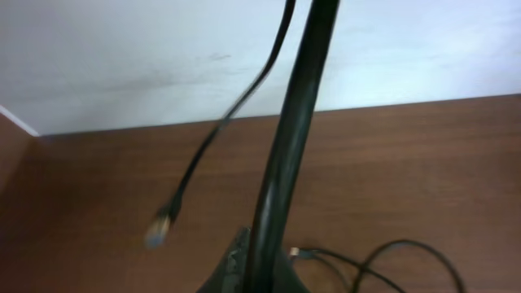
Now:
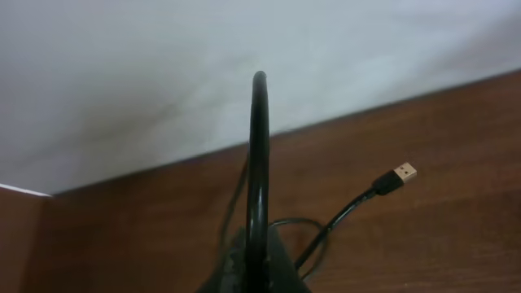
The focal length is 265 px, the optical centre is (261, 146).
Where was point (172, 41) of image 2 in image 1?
[188, 34]
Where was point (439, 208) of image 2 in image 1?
[323, 171]
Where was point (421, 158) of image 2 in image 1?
[319, 144]
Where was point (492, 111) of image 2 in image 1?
[362, 125]
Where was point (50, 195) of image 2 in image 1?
[38, 135]
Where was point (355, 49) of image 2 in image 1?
[288, 67]
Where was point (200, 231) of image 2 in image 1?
[166, 171]
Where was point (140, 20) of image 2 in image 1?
[176, 19]
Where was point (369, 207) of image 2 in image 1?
hidden
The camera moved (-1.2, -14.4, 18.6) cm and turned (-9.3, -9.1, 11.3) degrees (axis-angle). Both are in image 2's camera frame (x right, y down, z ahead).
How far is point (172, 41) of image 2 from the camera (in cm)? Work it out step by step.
Same point in image 1: (188, 34)
Lens distortion: small
With the camera's turn undone = (188, 34) rotated by (9.3, 9.1, -11.3) degrees = (202, -1)
Parallax in y = -1 - 41 = -42 px
Pixels from centre = -1 - 146 = -147 px
Depth = (focal length · move down - pixels from centre · move ahead) / parallax = (265 · (-14.4) - (-147) · 18.6) / (-42) = (-3816 - (-2734.2)) / (-42) = -1081.8 / (-42) = 25.8 cm
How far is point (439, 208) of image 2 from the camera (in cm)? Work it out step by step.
Same point in image 1: (323, 171)
Lens distortion: small
With the camera's turn undone = (323, 171) rotated by (9.3, 9.1, -11.3) degrees = (369, 111)
Parallax in y = 111 - 208 = -97 px
Pixels from centre = 111 - 146 = -35 px
Depth = (focal length · move down - pixels from centre · move ahead) / parallax = (265 · (-14.4) - (-35) · 18.6) / (-97) = (-3816 - (-651)) / (-97) = -3165 / (-97) = 32.6 cm
